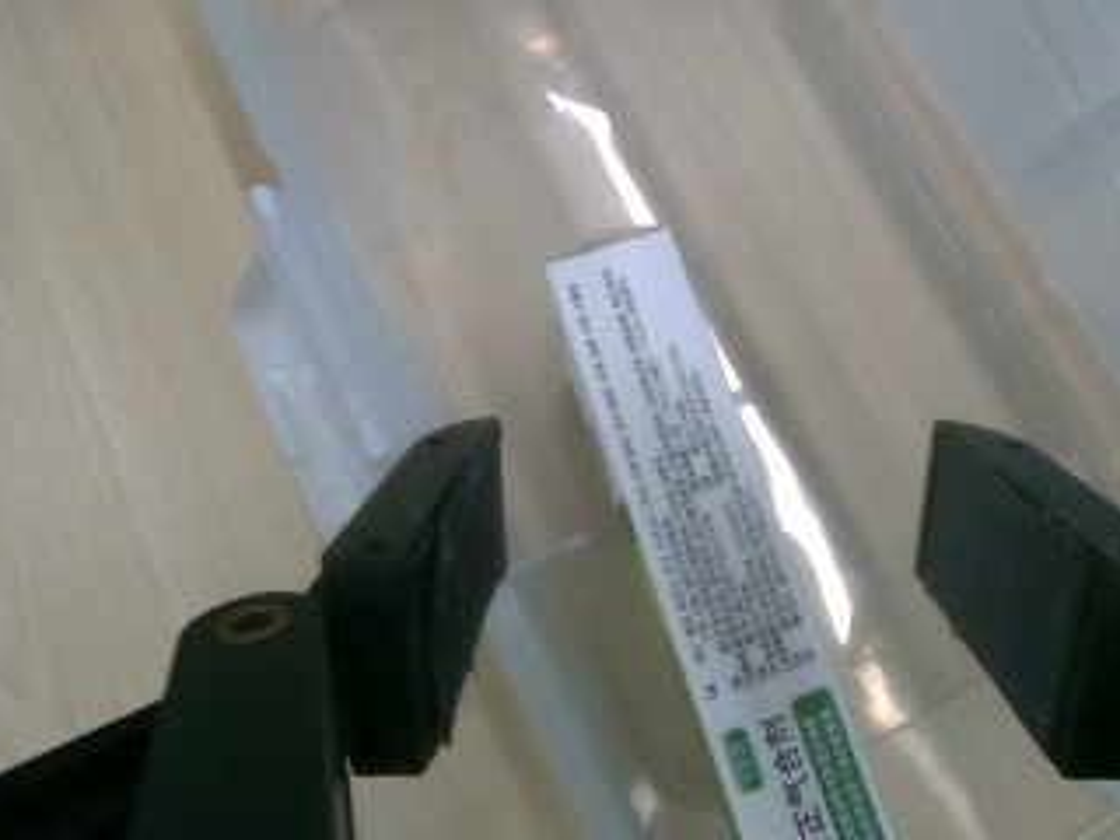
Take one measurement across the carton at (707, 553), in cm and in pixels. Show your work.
Physical span ≈ 2.7 cm
Endpoints: (651, 574), (780, 528)
Span in the image = √((780 - 651)² + (574 - 528)²) = 137 px
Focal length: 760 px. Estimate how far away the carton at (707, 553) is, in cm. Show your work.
Depth = focal length · physical span / span in the image = 760 · 2.7 / 137 = 15.0 cm
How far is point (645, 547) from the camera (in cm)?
14.7
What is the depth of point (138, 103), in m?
0.262
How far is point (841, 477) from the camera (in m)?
0.251
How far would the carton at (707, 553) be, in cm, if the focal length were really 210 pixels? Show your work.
Depth = focal length · physical span / span in the image = 210 · 2.7 / 137 = 4.1 cm
